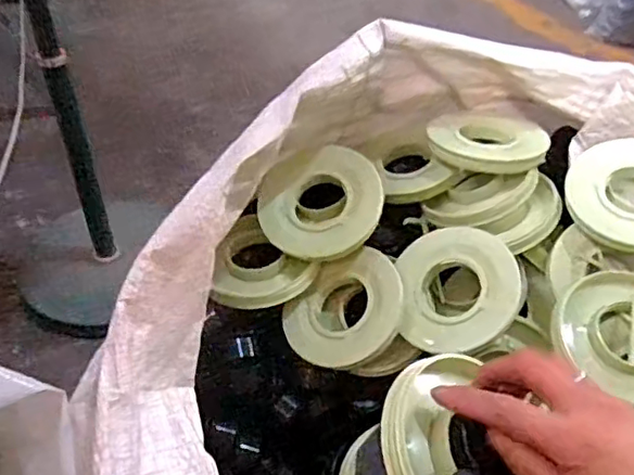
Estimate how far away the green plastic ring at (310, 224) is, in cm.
67.2
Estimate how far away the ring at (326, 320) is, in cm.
65.9
